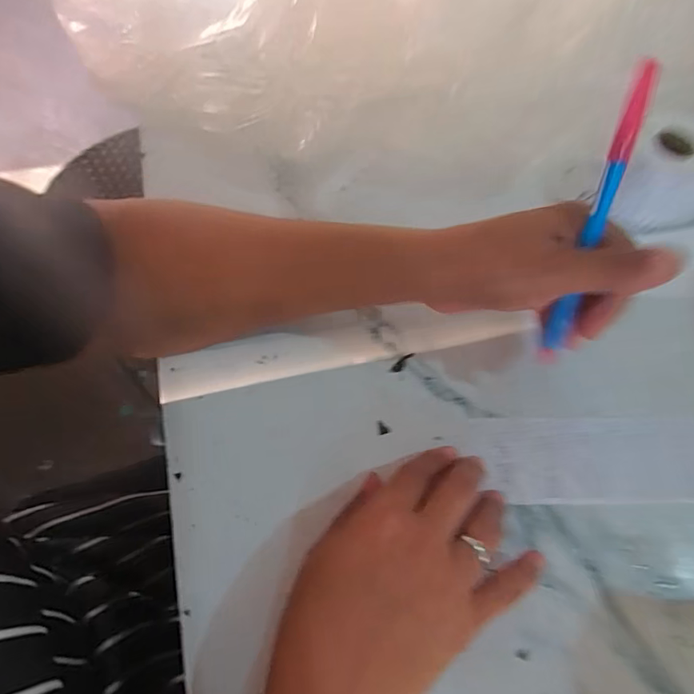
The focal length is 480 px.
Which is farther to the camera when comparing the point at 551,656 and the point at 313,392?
the point at 313,392

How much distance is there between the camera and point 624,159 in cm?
21.3

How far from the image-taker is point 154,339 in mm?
285

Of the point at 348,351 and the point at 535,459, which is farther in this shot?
the point at 348,351

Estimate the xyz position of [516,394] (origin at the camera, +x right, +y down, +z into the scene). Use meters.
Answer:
(0.108, 0.030, 0.304)

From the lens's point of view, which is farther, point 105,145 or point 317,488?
point 105,145

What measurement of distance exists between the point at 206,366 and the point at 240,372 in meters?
0.023

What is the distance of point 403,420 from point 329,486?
0.061 meters

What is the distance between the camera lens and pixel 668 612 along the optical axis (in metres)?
0.251

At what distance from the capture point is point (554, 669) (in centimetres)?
24.2

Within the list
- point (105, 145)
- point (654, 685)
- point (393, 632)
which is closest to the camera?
point (393, 632)

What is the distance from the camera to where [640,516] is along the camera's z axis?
273mm

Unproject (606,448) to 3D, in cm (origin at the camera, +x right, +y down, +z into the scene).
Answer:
(15.8, 6.2, 29.2)

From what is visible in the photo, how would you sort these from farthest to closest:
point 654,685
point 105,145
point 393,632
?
point 105,145 > point 654,685 > point 393,632

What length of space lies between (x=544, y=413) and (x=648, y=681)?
0.142 metres

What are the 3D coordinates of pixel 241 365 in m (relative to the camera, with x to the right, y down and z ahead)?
(-0.069, 0.012, 0.316)

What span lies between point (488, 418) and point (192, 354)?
19.6 centimetres

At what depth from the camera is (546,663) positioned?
9.56 inches

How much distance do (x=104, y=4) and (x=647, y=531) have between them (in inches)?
22.65

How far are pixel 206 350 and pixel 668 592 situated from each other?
0.302 meters

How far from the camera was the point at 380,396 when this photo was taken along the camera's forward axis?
0.306 m

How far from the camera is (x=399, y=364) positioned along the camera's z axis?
314mm

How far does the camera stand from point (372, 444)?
0.293 m
